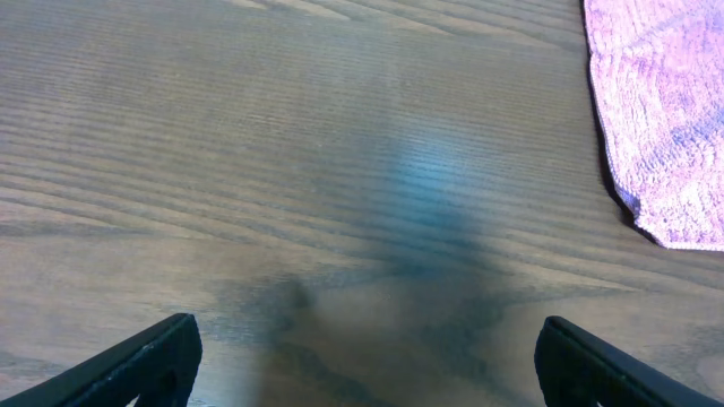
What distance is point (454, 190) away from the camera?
0.208m

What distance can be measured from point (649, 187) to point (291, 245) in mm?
214

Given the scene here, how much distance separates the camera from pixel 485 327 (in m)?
0.175

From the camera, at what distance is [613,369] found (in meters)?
0.067

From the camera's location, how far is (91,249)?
176 millimetres

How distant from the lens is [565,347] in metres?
0.082

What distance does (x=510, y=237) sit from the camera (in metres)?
0.197

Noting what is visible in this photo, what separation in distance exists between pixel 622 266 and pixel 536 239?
4.7 cm

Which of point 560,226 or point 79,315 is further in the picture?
point 560,226

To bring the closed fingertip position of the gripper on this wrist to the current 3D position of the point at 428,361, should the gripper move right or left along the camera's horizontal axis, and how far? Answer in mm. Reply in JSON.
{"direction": "right", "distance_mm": 30}

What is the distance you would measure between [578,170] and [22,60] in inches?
13.72

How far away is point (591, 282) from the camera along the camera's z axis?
0.189 meters

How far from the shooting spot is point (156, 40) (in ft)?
0.796

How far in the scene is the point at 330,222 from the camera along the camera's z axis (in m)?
0.193

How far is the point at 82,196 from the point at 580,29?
1.165ft

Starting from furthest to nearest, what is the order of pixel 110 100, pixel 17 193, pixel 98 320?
1. pixel 110 100
2. pixel 17 193
3. pixel 98 320

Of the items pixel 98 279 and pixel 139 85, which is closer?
pixel 98 279

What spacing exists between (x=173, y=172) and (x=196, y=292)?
0.069 m

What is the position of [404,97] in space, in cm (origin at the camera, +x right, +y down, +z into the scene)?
(2.5, -6.8, 23.6)

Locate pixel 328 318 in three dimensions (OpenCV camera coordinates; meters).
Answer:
(-0.017, 0.053, 0.171)

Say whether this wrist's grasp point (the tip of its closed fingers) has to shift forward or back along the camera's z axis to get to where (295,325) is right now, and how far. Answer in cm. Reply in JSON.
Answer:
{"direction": "forward", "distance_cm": 7.3}

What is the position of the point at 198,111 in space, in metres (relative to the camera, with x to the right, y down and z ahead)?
(-0.099, -0.055, 0.218)

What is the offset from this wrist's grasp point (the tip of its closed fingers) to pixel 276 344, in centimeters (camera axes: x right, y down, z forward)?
(-3.8, 2.9, 6.9)

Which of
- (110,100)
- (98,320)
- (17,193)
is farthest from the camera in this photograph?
(110,100)

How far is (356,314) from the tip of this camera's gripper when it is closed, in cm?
8.0

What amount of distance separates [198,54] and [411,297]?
8.03 inches
